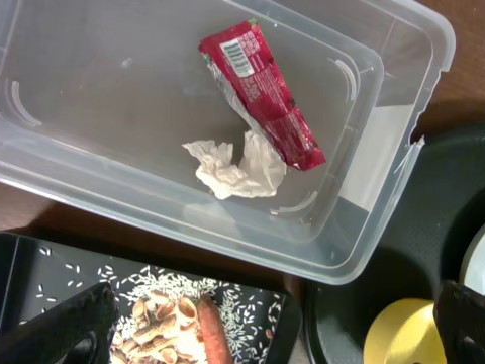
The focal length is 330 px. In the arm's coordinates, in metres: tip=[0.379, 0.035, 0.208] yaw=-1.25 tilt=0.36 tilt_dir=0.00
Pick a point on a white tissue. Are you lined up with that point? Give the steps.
White tissue: at (252, 180)
Where the gripper would land: (251, 197)
Error right in the picture ≈ 0.001 m
Error up in the picture ≈ 0.015 m
Picture right, in the arm's axes = (cos(yaw), sin(yaw)) = (cos(-1.25), sin(-1.25)) = (0.315, -0.949)
Picture up, in the arm's axes = (-sin(yaw), cos(yaw)) = (0.949, 0.315)
Move = error right × picture right + error up × picture up = 0.001 × (0.315, -0.949) + 0.015 × (0.949, 0.315) = (0.015, 0.004) m
New position = tip + move = (0.379, 0.035) + (0.015, 0.004) = (0.394, 0.039) m
Distance to move = √(0.015² + 0.004²) = 0.016 m
Lined up (within 0.02 m)? 0.016 < 0.02, so yes
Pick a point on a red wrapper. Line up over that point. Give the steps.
Red wrapper: at (235, 52)
Where the gripper would land: (251, 197)
Error right in the picture ≈ -0.012 m
Error up in the picture ≈ 0.120 m
Picture right, in the arm's axes = (cos(yaw), sin(yaw)) = (cos(-1.25), sin(-1.25)) = (0.315, -0.949)
Picture up, in the arm's axes = (-sin(yaw), cos(yaw)) = (0.949, 0.315)
Move = error right × picture right + error up × picture up = -0.012 × (0.315, -0.949) + 0.120 × (0.949, 0.315) = (0.110, 0.049) m
New position = tip + move = (0.379, 0.035) + (0.110, 0.049) = (0.489, 0.084) m
Distance to move = √(0.110² + 0.049²) = 0.120 m
Lined up already (within 0.02 m)? 0.120 ≥ 0.02, so no
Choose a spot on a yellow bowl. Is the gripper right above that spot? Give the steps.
Yellow bowl: at (402, 340)
Where the gripper would land: (251, 197)
Error right in the picture ≈ 0.134 m
Error up in the picture ≈ -0.129 m
Picture right, in the arm's axes = (cos(yaw), sin(yaw)) = (cos(-1.25), sin(-1.25)) = (0.315, -0.949)
Picture up, in the arm's axes = (-sin(yaw), cos(yaw)) = (0.949, 0.315)
Move = error right × picture right + error up × picture up = 0.134 × (0.315, -0.949) + (-0.129) × (0.949, 0.315) = (-0.080, -0.168) m
New position = tip + move = (0.379, 0.035) + (-0.080, -0.168) = (0.299, -0.133) m
Distance to move = √((-0.080)² + (-0.168)²) = 0.186 m
Lined up (within 0.02 m)? 0.186 ≥ 0.02, so no
